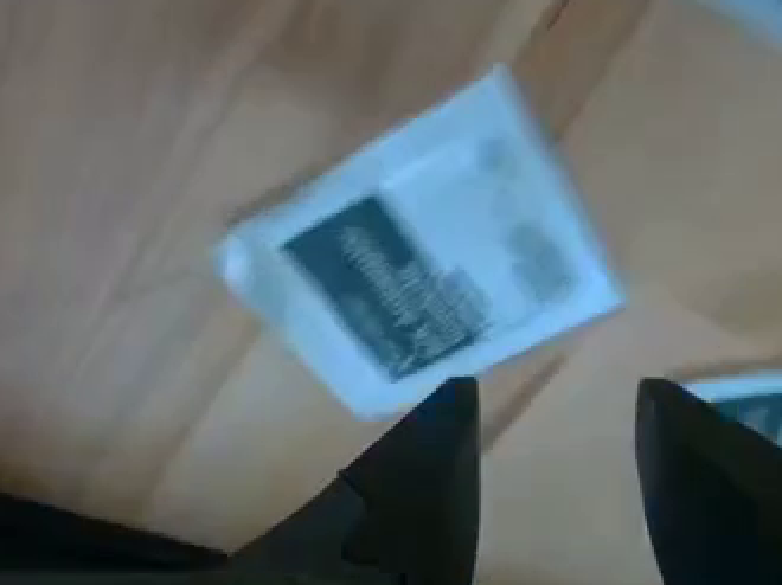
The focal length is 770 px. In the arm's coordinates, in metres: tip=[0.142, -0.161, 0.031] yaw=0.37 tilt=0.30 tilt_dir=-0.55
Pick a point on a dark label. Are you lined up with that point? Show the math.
Dark label: at (406, 306)
Spot straight below the gripper: (520, 289)
Gap right in the image ≈ -0.020 m
Gap up in the image ≈ -0.002 m
Image right, in the arm's axes = (cos(yaw), sin(yaw)) = (cos(0.37), sin(0.37)) = (0.932, 0.362)
Image up, in the arm's axes = (-sin(yaw), cos(yaw)) = (-0.362, 0.932)
Move = gap right · image right + gap up · image up = -0.020 · (0.932, 0.362) + (-0.002) · (-0.362, 0.932) = (-0.018, -0.009) m
Target = tip + move = (0.142, -0.161) + (-0.018, -0.009) = (0.124, -0.170) m
Distance to move = √((-0.018)² + (-0.009)²) = 0.02012 m
Lined up (within 0.02 m)? 0.02012 ≥ 0.02, so no
